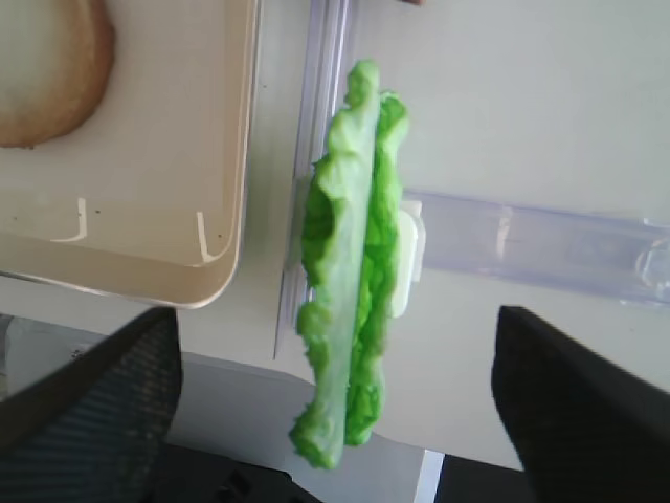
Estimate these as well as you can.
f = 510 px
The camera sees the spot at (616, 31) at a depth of 196 millimetres.
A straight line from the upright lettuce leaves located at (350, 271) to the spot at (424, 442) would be 179 millimetres long.
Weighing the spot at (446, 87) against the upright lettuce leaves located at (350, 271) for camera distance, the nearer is the upright lettuce leaves located at (350, 271).
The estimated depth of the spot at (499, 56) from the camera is 205 millimetres.
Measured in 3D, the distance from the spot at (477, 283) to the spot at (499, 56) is 97 millimetres.
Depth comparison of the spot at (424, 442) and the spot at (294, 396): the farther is the spot at (294, 396).
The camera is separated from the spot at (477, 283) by 231 millimetres.
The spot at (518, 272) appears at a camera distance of 227 millimetres.
